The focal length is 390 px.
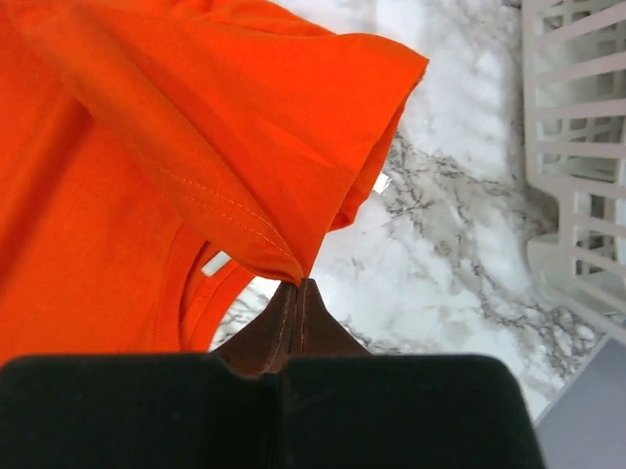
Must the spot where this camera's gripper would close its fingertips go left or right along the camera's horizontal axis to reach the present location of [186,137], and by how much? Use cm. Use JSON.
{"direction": "left", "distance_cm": 5.8}

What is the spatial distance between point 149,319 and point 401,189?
209mm

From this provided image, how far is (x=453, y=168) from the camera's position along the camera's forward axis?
0.290 meters

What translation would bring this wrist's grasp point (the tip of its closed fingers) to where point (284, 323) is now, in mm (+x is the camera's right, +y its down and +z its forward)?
(-2, 3, -50)

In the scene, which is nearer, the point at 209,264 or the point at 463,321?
the point at 209,264

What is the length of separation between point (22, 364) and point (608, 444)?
496mm

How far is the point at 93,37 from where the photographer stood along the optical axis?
0.653 feet

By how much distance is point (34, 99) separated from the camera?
9.17 inches

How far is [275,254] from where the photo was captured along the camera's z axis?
0.156 metres

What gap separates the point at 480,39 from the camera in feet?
0.881

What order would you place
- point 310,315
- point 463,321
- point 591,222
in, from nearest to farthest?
point 310,315
point 591,222
point 463,321

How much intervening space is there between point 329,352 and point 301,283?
60 mm

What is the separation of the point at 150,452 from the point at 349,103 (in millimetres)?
206

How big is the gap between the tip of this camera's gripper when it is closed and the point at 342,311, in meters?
0.164

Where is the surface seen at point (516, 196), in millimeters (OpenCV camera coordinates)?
(161, -32, 305)

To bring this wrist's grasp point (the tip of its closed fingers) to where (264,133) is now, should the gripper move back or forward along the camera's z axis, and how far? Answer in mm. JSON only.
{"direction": "forward", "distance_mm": 62}

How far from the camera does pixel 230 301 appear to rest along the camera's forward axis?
28.4 centimetres

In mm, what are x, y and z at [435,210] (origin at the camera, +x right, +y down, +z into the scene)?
(93, -20, 296)

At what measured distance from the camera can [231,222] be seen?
165mm

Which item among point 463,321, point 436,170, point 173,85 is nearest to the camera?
point 173,85

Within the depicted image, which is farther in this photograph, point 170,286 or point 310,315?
point 170,286

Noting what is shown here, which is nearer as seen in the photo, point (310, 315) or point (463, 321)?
point (310, 315)

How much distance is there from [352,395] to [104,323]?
0.954 feet

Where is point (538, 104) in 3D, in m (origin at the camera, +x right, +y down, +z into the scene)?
(0.150, -0.089, 0.256)

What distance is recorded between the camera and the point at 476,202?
0.985ft

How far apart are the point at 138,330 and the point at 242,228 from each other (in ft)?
0.550

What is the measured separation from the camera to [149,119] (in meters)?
0.190
